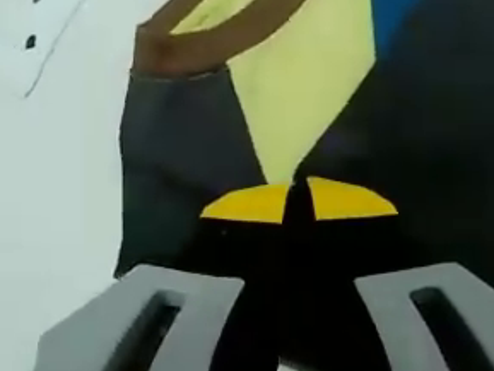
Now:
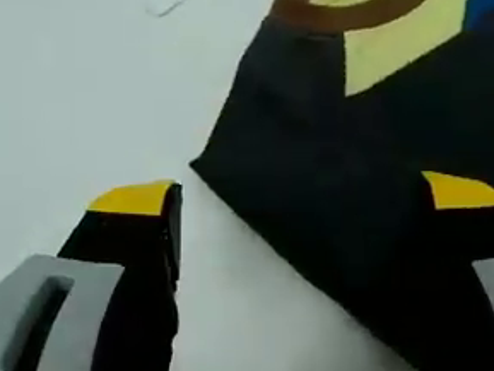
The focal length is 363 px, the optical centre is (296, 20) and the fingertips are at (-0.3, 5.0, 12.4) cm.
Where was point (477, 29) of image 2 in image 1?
[390, 2]
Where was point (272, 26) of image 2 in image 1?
[142, 78]
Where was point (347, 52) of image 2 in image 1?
[237, 86]
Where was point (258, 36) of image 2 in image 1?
[130, 96]
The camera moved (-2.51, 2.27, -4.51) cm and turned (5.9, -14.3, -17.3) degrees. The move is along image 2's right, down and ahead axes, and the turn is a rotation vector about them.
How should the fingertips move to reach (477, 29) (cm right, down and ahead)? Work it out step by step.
Same point in image 1: (390, 2)
Lens distortion: large, but it has little effect on this depth
With the camera's turn undone = (390, 2) rotated by (-5.9, 14.3, 17.3) degrees = (490, 86)
Shift in y = 86 - 29 = 57 px
Pixels from centre = 86 - 20 = 66 px
Depth = (focal length * move down - pixels from centre * move ahead) / shift = (363 * 2.27 - 66 * (-4.51)) / 57 = (824.01 - (-297.66)) / 57 = 1121.67 / 57 = 19.7 cm
Right of the camera ~ 10.8 cm
Down from the camera ~ 0.5 cm
From the fingertips = (right, down, depth) - fingertips = (10.8, 0.5, 19.7) - (-0.3, 5.0, 12.4) = (11.1, -4.5, 7.3) cm
Would the fingertips close on that exact spot? no
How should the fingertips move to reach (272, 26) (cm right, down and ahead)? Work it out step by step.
Same point in image 1: (142, 78)
Lens distortion: too large to triangulate
Depth by eye ~ 21.6 cm
Right of the camera = (x - centre x) * depth / focal length = (272 - 296) * 21.6 / 363 = -1.4 cm
Down from the camera = (y - centre y) * depth / focal length = (26 - 20) * 21.6 / 363 = 0.4 cm
From the fingertips = (right, down, depth) - fingertips = (-1.4, 0.4, 21.6) - (-0.3, 5.0, 12.4) = (-1.1, -4.6, 9.2) cm
Would the fingertips close on that exact spot? no
